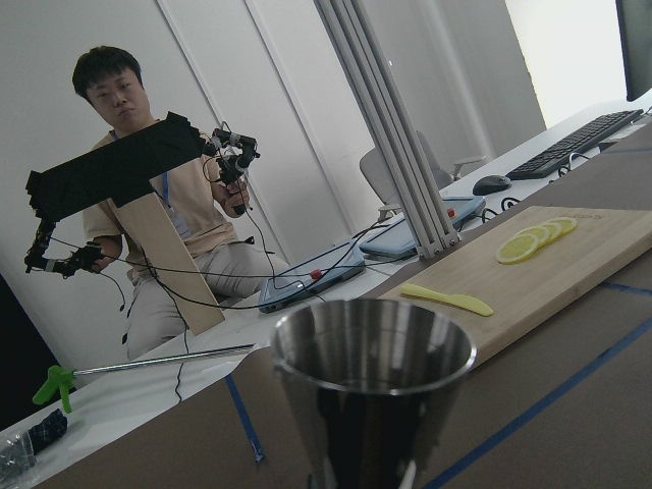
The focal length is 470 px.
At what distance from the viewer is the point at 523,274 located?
56.9 cm

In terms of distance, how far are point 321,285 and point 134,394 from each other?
495 millimetres

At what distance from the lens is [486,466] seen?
35.8 centimetres

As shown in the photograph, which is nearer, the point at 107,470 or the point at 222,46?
the point at 107,470

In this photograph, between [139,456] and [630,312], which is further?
[139,456]

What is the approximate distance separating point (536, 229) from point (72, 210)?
3.427 feet

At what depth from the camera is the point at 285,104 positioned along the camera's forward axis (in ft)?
8.694

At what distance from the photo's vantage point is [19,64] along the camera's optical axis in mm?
2184

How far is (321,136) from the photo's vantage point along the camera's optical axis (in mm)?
2740

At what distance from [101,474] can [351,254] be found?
31.20 inches

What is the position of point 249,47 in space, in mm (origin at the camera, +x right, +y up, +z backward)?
(-416, 1075, -2548)

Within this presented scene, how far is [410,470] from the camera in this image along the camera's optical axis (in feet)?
0.655

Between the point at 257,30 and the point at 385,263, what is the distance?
1.925 m

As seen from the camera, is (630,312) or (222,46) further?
(222,46)

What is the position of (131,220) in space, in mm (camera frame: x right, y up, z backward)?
(-494, 68, -1203)

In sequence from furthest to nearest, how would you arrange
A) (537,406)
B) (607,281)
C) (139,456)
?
(139,456) → (607,281) → (537,406)

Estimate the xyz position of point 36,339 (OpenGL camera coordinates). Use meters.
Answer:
(-1.352, -0.432, -2.201)

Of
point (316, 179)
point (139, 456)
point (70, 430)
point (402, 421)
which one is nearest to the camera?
point (402, 421)

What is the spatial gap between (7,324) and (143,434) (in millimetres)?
1925

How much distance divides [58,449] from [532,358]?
0.957m

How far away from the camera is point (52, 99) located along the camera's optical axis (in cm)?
224.2

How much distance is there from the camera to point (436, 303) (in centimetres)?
59.4

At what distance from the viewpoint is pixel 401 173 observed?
742 millimetres
